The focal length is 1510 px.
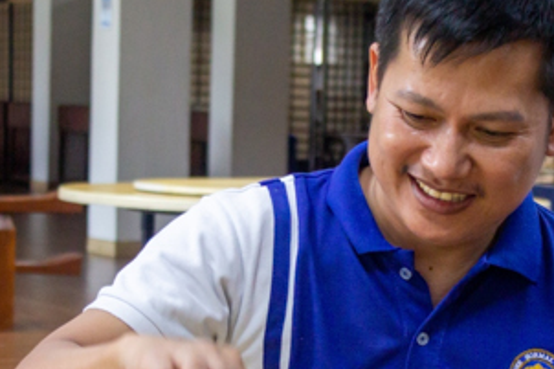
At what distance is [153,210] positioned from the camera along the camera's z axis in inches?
225

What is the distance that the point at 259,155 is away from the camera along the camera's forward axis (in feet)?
45.8

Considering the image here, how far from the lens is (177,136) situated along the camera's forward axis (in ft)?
35.8

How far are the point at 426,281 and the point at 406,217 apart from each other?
7 cm

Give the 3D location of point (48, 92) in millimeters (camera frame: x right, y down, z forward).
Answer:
(-2502, -1001, 16803)

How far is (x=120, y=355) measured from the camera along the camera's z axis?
3.94 feet

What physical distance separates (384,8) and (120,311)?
1.23 ft

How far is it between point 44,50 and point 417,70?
15449 millimetres

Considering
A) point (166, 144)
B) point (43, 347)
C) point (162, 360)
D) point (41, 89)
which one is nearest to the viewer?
point (162, 360)

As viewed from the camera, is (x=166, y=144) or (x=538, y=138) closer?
(x=538, y=138)

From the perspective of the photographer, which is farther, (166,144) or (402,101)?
(166,144)

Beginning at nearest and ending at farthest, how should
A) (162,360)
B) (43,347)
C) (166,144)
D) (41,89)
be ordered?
(162,360), (43,347), (166,144), (41,89)

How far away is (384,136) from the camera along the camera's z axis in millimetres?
1431

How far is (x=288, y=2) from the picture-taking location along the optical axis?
45.7 ft

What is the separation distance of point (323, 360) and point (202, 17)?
1817 cm

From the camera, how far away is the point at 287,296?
144 cm

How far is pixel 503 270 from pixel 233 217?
0.87 ft

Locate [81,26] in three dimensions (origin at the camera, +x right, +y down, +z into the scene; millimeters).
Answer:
(-2140, -1728, 16836)

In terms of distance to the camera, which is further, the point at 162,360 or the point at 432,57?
the point at 432,57

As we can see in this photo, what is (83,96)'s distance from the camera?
57.4 ft

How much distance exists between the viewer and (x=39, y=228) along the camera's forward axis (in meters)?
12.5

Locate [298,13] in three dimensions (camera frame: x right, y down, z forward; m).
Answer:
(0.25, -1.98, 17.66)

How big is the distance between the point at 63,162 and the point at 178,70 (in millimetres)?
6963
